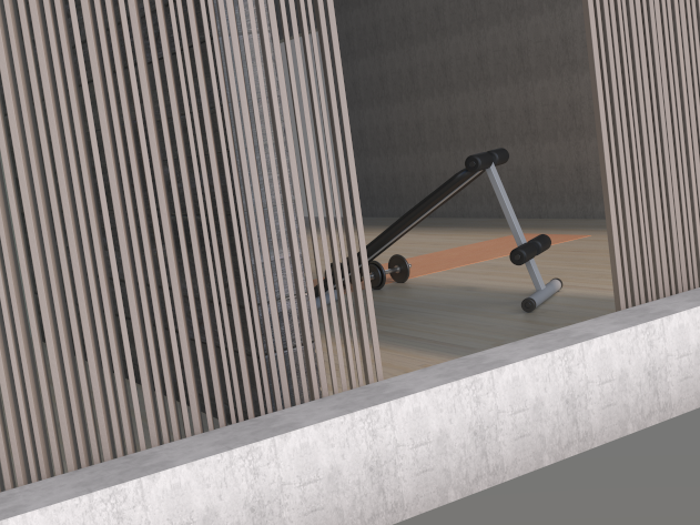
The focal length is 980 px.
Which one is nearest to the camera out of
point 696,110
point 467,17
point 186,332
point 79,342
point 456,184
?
point 79,342

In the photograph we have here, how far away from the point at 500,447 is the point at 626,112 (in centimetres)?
121

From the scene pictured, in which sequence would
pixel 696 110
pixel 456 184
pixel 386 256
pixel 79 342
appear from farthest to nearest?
pixel 386 256 → pixel 456 184 → pixel 696 110 → pixel 79 342

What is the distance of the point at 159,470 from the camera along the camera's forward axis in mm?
2180

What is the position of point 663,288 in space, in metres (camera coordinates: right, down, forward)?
(1.04, 0.08, 3.32)

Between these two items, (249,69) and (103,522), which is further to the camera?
(249,69)

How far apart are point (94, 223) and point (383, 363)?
1.92 meters

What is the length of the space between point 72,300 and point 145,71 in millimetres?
571

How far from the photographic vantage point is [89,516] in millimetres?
2088

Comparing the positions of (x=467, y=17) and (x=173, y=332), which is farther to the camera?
(x=467, y=17)

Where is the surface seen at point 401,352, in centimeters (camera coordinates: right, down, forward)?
(21, 37, 413)

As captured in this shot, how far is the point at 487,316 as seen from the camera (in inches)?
181

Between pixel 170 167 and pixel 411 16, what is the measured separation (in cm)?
710

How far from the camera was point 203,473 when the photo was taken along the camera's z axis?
2.22 metres

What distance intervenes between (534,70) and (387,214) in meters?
2.62

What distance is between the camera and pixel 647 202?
129 inches

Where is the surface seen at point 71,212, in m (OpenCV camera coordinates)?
(-0.65, -0.12, 2.25)

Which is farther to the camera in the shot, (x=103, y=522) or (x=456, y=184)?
(x=456, y=184)

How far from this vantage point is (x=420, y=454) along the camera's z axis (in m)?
2.55

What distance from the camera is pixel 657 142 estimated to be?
3.27 m

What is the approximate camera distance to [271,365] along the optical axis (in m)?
2.54

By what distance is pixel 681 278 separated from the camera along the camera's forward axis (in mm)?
3365

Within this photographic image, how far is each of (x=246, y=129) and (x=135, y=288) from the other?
49 cm
